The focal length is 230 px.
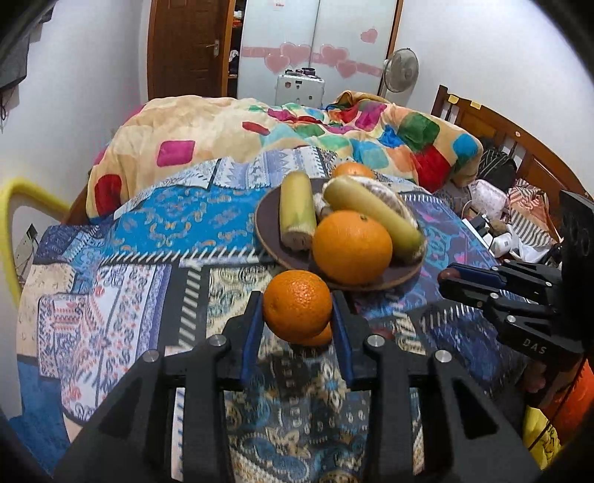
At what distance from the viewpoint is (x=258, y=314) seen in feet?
0.328

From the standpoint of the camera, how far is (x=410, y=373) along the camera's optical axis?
6.3 centimetres

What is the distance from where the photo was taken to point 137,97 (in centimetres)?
166.9

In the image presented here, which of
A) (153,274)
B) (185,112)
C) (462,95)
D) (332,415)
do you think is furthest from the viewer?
(462,95)

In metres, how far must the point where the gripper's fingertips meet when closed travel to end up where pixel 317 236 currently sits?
0.063

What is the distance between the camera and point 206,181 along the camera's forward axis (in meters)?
0.399

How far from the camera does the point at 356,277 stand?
16.8 centimetres

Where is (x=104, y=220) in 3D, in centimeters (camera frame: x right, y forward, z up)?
(-46.3, 39.9, 4.6)

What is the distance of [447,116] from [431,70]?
0.459 meters

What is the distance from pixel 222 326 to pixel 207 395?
0.121m

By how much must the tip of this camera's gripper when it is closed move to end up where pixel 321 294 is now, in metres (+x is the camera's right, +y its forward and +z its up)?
(0.012, -0.024, 0.009)

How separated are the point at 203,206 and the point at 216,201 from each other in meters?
0.018

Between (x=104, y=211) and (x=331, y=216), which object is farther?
(x=104, y=211)

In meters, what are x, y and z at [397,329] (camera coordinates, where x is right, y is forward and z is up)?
(0.086, 0.174, -0.078)

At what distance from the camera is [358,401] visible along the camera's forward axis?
0.126 meters

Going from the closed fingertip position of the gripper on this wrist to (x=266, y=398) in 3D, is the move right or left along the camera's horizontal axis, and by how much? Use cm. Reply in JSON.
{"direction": "left", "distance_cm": 2.1}

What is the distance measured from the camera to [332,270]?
0.170m

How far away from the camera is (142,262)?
0.644 ft

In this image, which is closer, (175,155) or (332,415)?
(332,415)

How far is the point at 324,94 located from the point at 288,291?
2.191 metres

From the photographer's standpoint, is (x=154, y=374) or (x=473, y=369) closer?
(x=154, y=374)

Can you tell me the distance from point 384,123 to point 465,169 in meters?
0.356

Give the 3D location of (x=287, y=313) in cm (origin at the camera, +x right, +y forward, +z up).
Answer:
(-0.5, 9.9, -3.3)

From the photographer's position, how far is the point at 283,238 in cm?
21.1

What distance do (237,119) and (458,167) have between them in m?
0.714

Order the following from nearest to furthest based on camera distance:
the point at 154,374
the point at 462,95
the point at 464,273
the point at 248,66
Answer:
1. the point at 154,374
2. the point at 464,273
3. the point at 462,95
4. the point at 248,66

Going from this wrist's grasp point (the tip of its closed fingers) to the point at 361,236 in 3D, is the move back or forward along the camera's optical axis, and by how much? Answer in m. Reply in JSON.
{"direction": "forward", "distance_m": 0.033}
